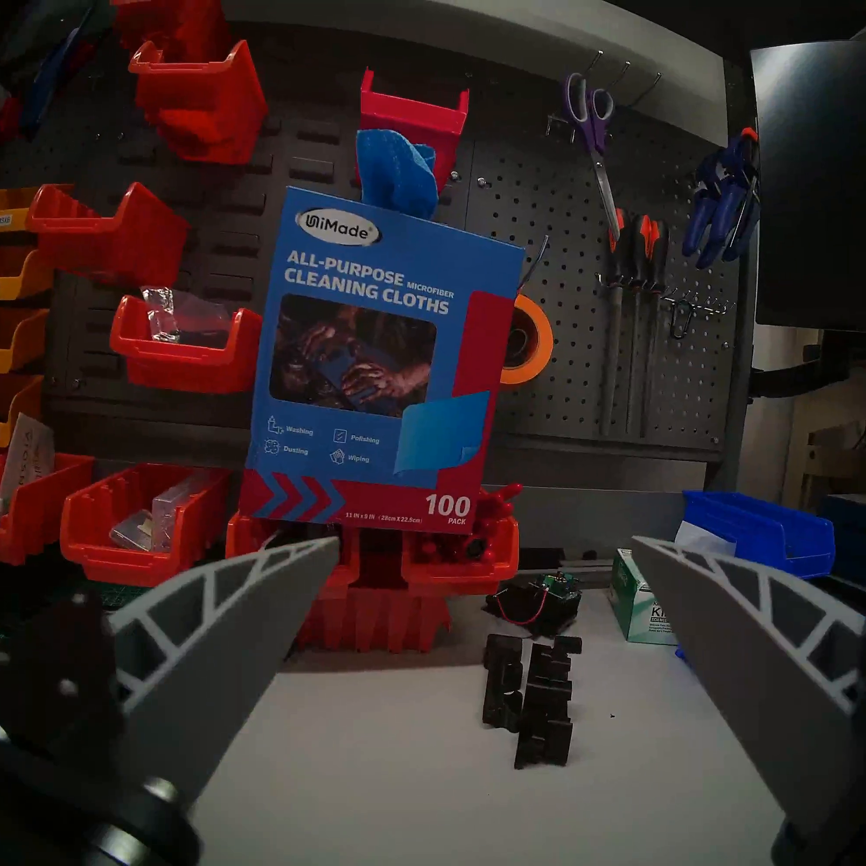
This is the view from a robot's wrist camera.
- is the cloth box @ (376, 362) over 33 cm wide
True or false?
= False.
